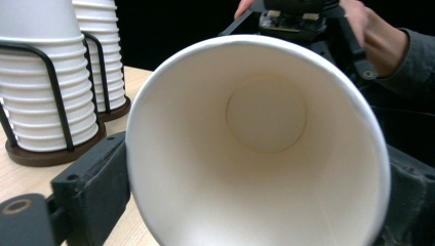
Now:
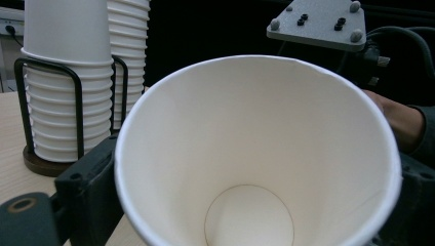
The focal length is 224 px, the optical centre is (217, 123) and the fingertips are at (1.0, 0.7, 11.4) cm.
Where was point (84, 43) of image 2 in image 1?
[47, 18]
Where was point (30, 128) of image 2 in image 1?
[7, 121]
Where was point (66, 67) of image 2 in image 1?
[32, 47]
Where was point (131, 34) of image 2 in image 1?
[98, 5]
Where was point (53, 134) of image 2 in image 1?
[34, 123]
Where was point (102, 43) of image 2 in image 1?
[67, 17]
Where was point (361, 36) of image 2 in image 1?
out of view
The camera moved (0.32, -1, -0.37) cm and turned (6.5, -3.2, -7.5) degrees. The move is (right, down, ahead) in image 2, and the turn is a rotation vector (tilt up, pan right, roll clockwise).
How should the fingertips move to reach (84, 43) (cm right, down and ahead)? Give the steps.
Same point in image 1: (47, 18)
Lens distortion: small
With the camera's turn undone = (47, 18) rotated by (-6.5, 3.2, 7.5) degrees = (85, 32)
Shift in y = 32 - 43 = -11 px
Pixels from centre = 32 - 123 = -91 px
Depth = (focal length * move down - pixels from centre * move ahead) / shift = (224 * (-1) - (-91) * (-0.37)) / (-11) = (-224 - 33.67) / (-11) = -257.67 / (-11) = 23.4 cm
Right of the camera: about -14.0 cm
Down from the camera: about -8.5 cm
Offset = (right, down, depth) - fingertips = (-14.0, -8.5, 23.4) - (1.0, 0.7, 11.4) = (-15.0, -9.2, 12.0) cm
Between the fingers? no
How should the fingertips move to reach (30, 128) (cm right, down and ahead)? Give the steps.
Same point in image 1: (7, 121)
Lens distortion: small
With the camera's turn undone = (7, 121) rotated by (-6.5, 3.2, 7.5) degrees = (30, 121)
Shift in y = 121 - 128 = -7 px, too small to triangulate
Depth by eye: about 25.6 cm
Right of the camera: about -21.7 cm
Down from the camera: about 0.6 cm
Offset = (right, down, depth) - fingertips = (-21.7, 0.6, 25.6) - (1.0, 0.7, 11.4) = (-22.7, -0.1, 14.2) cm
Between the fingers? no
